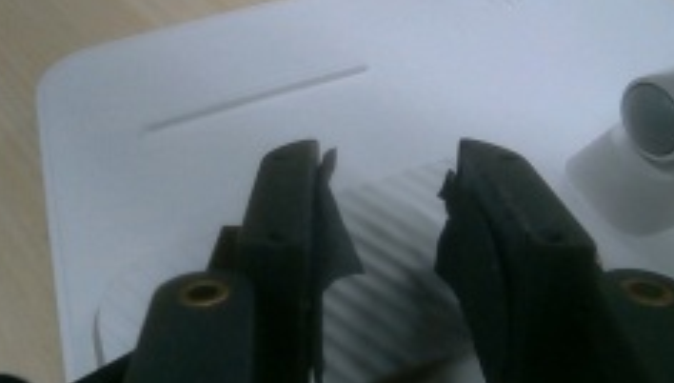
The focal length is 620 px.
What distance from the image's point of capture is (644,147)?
9.8 centimetres

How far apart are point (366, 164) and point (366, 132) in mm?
11

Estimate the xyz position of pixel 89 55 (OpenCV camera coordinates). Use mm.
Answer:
(-66, -36, 163)

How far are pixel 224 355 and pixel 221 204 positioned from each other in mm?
60

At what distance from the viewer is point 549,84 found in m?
0.150

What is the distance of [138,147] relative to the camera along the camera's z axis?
0.134 metres

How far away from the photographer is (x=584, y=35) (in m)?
0.162

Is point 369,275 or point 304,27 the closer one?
point 369,275

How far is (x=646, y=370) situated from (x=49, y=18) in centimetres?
19.4

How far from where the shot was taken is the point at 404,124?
134 mm

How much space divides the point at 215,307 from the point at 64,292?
0.154ft

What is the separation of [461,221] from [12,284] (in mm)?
100

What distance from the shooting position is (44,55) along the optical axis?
18.2cm

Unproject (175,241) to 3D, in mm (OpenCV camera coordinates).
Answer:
(-28, 9, 108)

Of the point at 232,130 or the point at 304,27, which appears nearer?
the point at 232,130

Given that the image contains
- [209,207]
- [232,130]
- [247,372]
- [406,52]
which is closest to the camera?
[247,372]

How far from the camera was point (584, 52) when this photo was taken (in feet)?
0.514

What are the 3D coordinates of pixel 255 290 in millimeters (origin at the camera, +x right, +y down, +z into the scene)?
(-9, 11, 72)

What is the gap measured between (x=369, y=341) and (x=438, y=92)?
0.243 ft

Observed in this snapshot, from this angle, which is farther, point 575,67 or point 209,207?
point 575,67

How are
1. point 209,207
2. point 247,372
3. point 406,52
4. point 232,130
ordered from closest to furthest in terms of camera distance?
1. point 247,372
2. point 209,207
3. point 232,130
4. point 406,52

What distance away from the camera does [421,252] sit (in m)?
0.099

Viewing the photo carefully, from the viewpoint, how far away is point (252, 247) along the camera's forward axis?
0.072 metres
